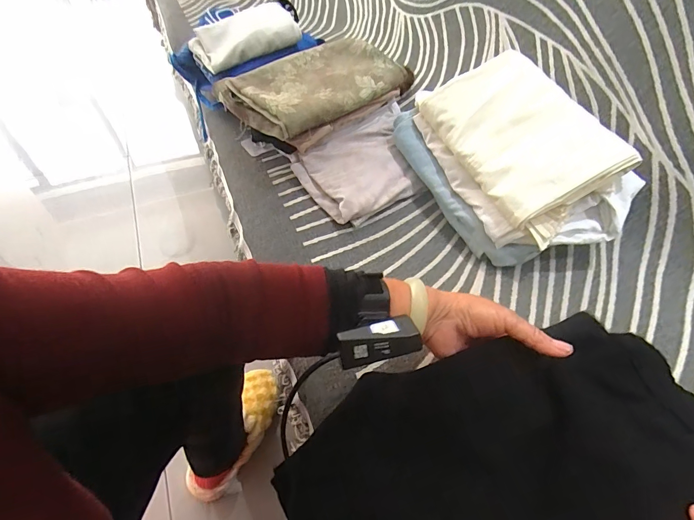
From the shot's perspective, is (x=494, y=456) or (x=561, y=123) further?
(x=561, y=123)

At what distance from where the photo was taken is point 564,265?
0.558 metres

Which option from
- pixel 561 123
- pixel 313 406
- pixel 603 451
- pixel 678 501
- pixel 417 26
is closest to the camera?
pixel 678 501

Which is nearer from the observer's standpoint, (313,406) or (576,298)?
(313,406)

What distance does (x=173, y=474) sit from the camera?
0.707 meters

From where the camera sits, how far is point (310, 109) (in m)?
0.600

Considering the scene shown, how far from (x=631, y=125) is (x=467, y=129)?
0.913 feet

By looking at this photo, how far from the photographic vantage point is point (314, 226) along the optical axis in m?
0.592

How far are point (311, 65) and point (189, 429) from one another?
24.74 inches

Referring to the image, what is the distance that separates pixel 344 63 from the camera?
27.59 inches

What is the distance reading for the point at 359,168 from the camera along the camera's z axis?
0.620 metres

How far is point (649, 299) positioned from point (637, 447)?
275 mm

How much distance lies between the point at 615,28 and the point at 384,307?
641 mm

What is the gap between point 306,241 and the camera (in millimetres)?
577

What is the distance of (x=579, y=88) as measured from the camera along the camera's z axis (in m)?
0.655

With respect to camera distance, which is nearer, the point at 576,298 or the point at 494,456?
the point at 494,456

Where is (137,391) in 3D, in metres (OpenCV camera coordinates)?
(-0.206, 0.130, 0.376)

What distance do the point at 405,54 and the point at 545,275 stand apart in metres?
0.696

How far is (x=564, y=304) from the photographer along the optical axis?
51.3 cm

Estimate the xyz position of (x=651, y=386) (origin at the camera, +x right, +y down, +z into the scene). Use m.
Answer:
(0.305, 0.126, 0.382)

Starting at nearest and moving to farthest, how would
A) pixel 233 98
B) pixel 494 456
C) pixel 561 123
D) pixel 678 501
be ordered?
pixel 678 501 < pixel 494 456 < pixel 561 123 < pixel 233 98

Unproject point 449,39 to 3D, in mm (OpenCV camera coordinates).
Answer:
(233, -501, 865)

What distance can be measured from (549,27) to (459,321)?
649 mm
